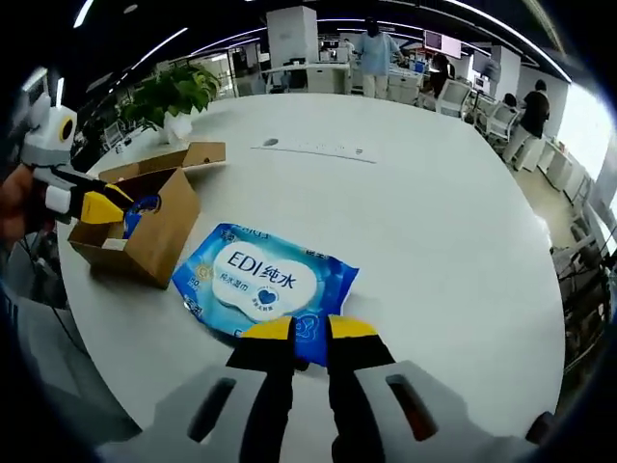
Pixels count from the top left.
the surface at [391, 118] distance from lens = 0.583 metres.
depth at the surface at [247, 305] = 0.167 metres.
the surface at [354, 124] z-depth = 0.522 metres.
